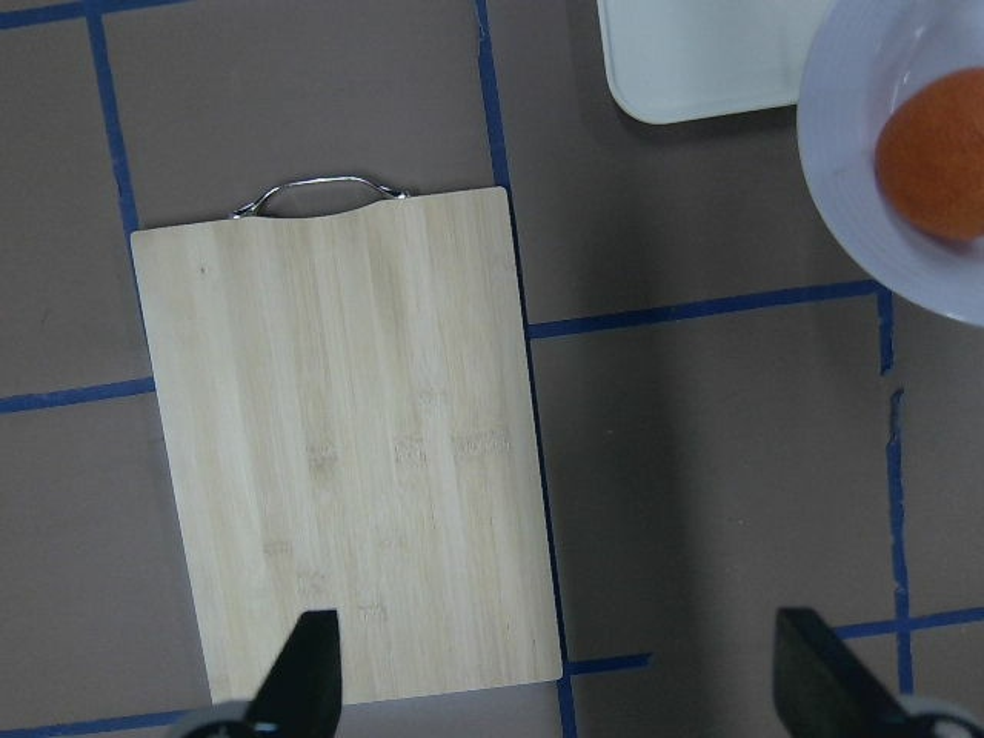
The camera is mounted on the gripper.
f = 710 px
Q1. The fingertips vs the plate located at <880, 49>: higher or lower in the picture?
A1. Lower.

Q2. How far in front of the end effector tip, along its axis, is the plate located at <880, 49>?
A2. 0.248 metres.

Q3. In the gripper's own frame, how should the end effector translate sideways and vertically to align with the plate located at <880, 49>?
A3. Right by 0.192 metres / up by 0.204 metres.

